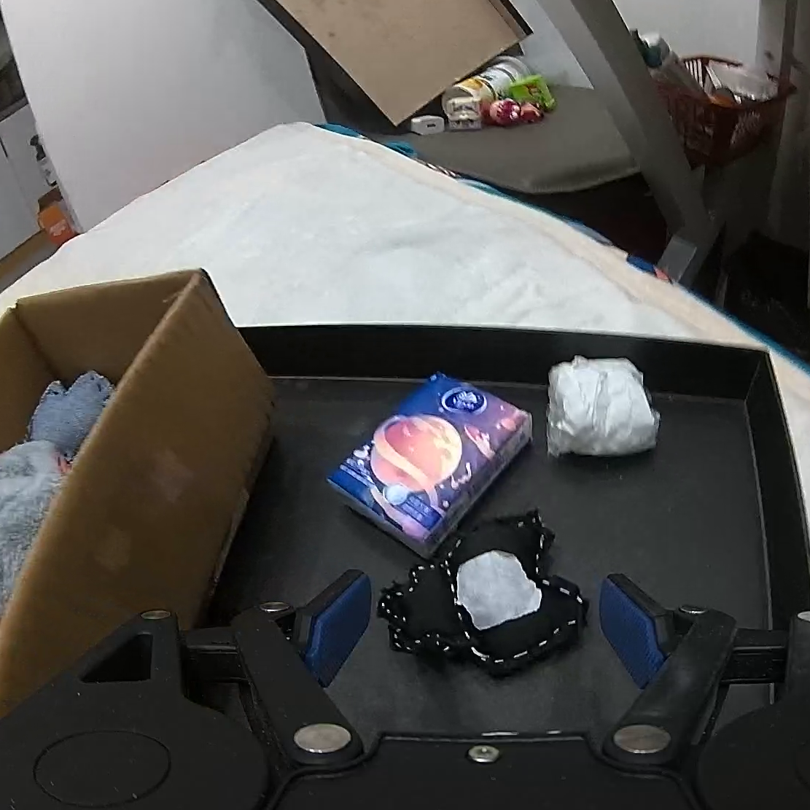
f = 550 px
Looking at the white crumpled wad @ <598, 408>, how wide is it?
4.1 cm.
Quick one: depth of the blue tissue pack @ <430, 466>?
20.6 cm.
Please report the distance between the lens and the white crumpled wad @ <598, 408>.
20.8 cm.
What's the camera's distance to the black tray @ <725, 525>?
20.2 cm.
